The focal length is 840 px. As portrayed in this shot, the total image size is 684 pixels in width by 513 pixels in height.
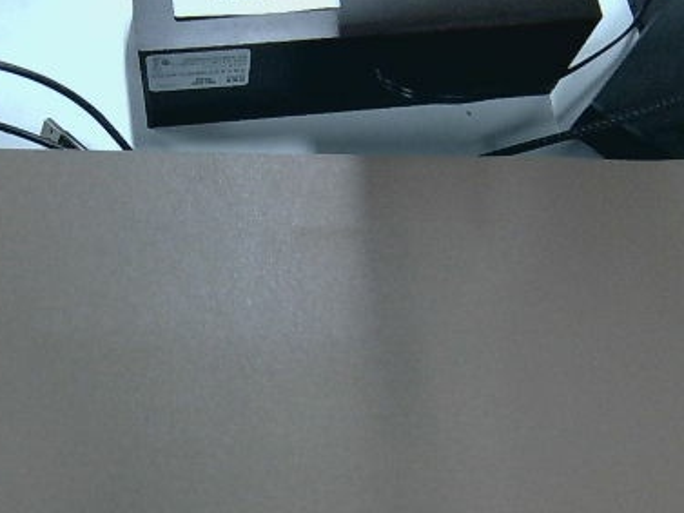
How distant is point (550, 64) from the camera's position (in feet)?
1.482

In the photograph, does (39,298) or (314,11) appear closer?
(39,298)

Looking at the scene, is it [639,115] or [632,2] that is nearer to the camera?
[639,115]

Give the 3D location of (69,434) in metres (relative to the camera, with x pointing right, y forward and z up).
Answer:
(-0.097, 0.288, -0.063)

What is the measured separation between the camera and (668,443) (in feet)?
1.054

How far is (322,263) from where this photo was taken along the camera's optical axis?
327mm

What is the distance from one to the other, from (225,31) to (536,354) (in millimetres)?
204

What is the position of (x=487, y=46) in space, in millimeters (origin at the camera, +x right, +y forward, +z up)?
(71, 431, 103)

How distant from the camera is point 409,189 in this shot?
34.4cm

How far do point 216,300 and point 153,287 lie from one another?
0.081 ft

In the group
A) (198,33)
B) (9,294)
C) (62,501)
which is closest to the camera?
(62,501)

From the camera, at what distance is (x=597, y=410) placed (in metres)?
0.322

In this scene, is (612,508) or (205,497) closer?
(205,497)

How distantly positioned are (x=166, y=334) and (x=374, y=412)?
83 mm

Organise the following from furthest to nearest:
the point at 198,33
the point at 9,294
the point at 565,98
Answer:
1. the point at 565,98
2. the point at 198,33
3. the point at 9,294

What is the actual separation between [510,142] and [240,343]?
215mm

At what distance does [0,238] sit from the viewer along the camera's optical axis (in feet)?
1.020

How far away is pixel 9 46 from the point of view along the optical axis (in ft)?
1.391

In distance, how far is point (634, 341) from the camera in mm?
334

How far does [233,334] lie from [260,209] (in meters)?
0.053

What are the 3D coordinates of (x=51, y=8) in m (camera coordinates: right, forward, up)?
(-0.152, 0.436, 0.130)

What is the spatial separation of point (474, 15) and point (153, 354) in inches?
9.20

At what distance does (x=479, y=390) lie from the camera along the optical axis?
1.042 feet
